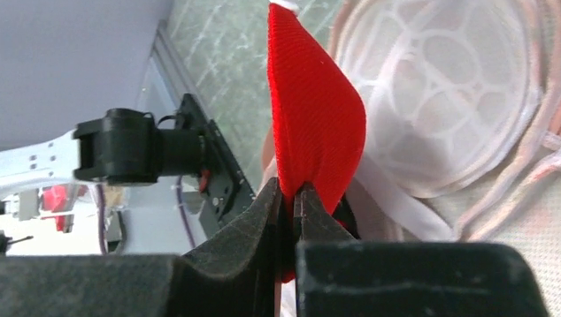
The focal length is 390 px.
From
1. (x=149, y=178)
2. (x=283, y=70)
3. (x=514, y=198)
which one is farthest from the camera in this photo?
(x=149, y=178)

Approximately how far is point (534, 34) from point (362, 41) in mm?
123

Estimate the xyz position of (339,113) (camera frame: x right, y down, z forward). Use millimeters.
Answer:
(24, -18, 153)

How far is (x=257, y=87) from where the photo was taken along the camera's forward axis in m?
0.436

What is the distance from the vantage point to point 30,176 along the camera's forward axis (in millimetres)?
470

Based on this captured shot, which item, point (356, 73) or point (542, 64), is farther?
point (356, 73)

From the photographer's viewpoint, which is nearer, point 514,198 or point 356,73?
point 514,198

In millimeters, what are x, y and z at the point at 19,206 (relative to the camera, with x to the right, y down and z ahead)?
(-474, 86, 734)

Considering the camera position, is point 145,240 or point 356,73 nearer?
point 356,73

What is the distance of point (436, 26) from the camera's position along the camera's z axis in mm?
241

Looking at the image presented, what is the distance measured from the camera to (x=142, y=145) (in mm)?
451

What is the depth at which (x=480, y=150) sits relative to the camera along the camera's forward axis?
22.8cm

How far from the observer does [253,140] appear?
1.459 ft

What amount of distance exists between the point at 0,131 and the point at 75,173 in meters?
0.362

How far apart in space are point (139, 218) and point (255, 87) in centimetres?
46.2

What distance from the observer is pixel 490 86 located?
0.716ft

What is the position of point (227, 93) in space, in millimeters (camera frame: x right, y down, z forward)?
(-67, -84, 494)

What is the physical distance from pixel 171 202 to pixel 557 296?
0.554 metres

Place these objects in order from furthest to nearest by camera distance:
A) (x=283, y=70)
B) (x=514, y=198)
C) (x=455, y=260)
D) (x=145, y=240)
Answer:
1. (x=145, y=240)
2. (x=514, y=198)
3. (x=283, y=70)
4. (x=455, y=260)

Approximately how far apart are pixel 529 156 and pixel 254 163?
0.301 metres

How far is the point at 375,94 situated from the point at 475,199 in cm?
10.4

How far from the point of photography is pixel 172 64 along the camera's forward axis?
0.642m

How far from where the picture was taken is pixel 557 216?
0.638 feet
